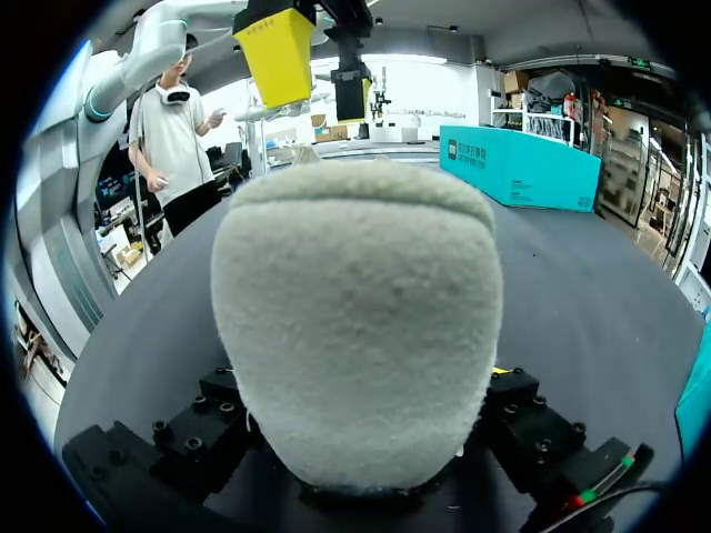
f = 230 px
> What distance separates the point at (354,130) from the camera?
370 centimetres
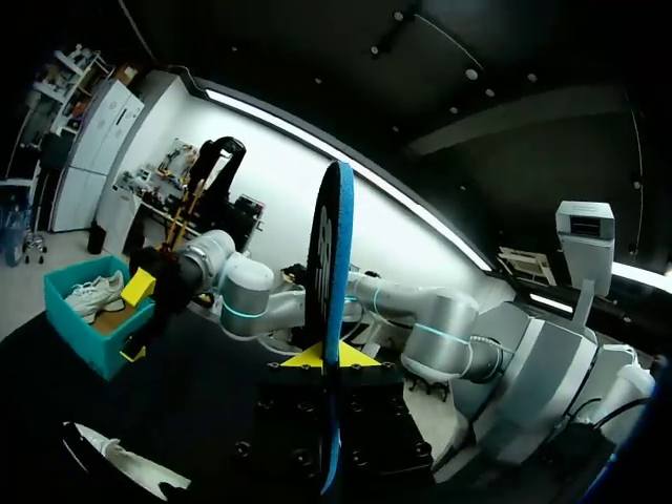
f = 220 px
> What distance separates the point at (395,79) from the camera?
178 centimetres
